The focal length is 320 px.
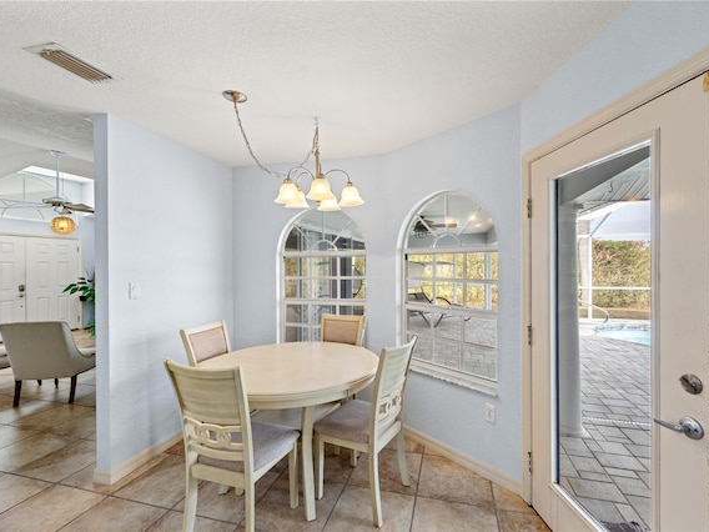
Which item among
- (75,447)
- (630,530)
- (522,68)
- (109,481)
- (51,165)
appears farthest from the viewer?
(51,165)

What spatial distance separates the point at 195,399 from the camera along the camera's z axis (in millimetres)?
1608

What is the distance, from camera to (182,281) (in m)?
2.93

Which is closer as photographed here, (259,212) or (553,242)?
(553,242)

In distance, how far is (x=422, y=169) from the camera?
269cm

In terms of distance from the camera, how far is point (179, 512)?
6.47 feet

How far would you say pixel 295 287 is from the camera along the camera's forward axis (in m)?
3.56

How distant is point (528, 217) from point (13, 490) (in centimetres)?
370

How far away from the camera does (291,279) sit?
140 inches

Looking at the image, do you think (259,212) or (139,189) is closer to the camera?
(139,189)

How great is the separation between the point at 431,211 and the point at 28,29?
2515mm

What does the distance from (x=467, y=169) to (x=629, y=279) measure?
1347mm

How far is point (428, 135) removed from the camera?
260 cm

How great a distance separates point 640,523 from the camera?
126 centimetres

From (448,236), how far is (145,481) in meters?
2.82

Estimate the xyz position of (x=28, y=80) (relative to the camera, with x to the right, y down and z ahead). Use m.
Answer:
(-1.85, -1.06, 1.96)

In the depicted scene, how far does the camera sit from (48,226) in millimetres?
6738

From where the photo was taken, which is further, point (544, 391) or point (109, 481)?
point (109, 481)

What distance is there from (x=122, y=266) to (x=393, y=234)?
6.85 feet

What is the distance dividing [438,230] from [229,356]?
1930mm

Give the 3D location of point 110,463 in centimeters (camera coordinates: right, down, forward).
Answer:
(-164, 133, 228)

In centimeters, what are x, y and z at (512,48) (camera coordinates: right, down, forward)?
(76, -104, 152)

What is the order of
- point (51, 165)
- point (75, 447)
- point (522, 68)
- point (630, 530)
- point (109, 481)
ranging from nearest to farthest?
point (630, 530), point (522, 68), point (109, 481), point (75, 447), point (51, 165)
